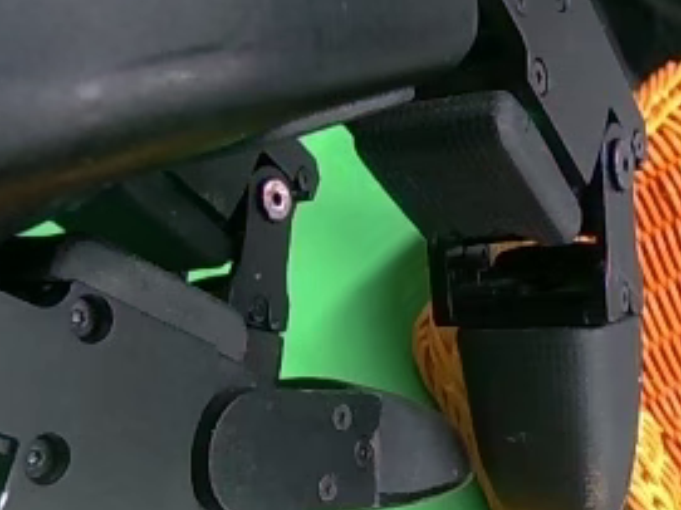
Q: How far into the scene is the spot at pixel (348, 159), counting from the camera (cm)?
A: 35.1 centimeters.
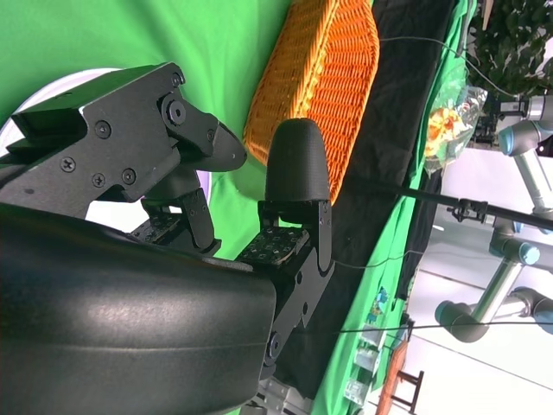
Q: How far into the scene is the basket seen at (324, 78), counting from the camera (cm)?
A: 54.1 centimeters.
